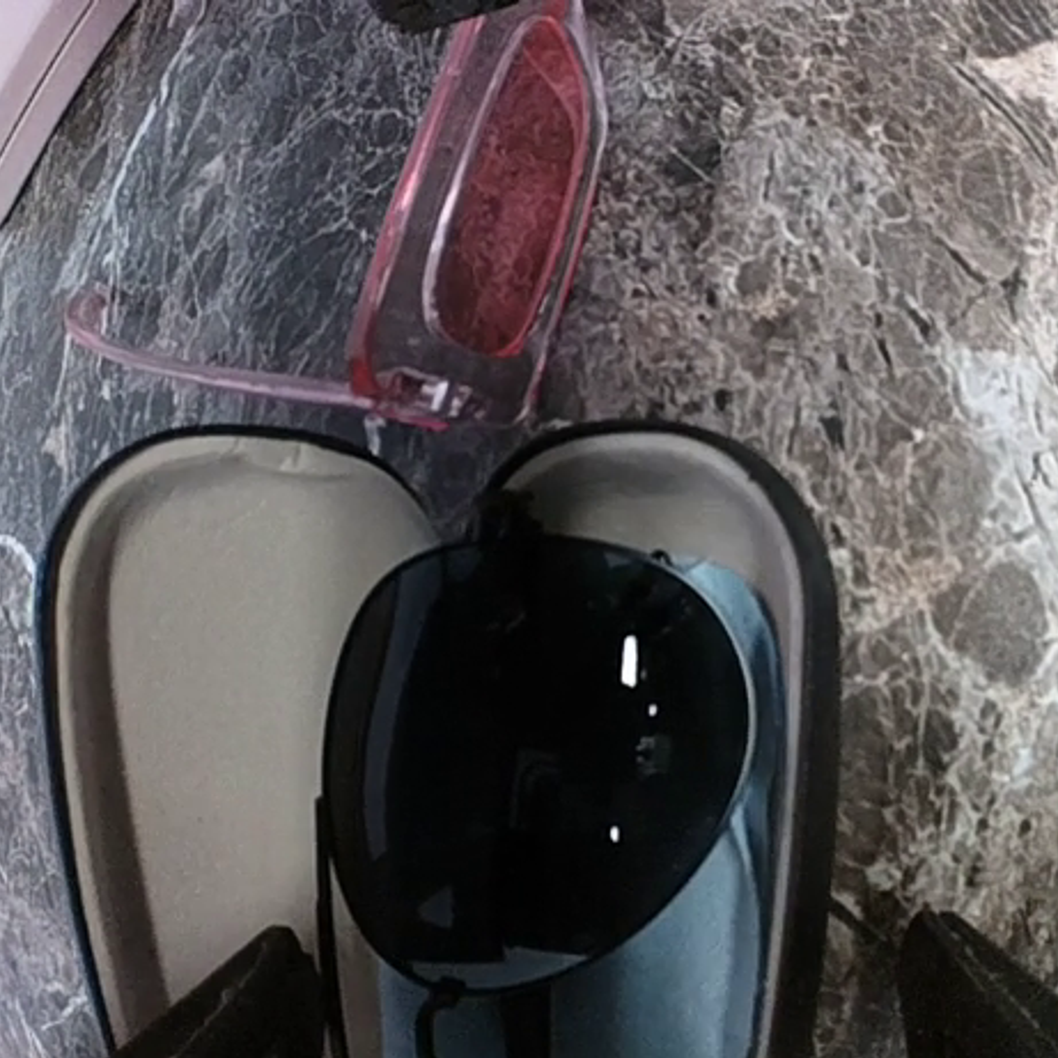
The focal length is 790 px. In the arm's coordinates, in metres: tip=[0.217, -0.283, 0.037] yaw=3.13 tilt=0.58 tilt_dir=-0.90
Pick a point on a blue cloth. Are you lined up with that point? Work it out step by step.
Blue cloth: at (652, 1022)
Where the gripper would land: (614, 971)
Error right in the image ≈ 0.008 m
Error up in the image ≈ -0.002 m
Image right, in the arm's axes = (cos(yaw), sin(yaw)) = (cos(3.13), sin(3.13)) = (-1.000, 0.012)
Image up, in the arm's axes = (-sin(yaw), cos(yaw)) = (-0.012, -1.000)
Move = error right × image right + error up × image up = 0.008 × (-1.000, 0.012) + (-0.002) × (-0.012, -1.000) = (-0.008, 0.002) m
Target = tip + move = (0.217, -0.283) + (-0.008, 0.002) = (0.209, -0.281) m
Length of the move = √((-0.008)² + 0.002²) = 0.008 m
Lined up (within 0.02 m)? 0.008 < 0.02, so yes
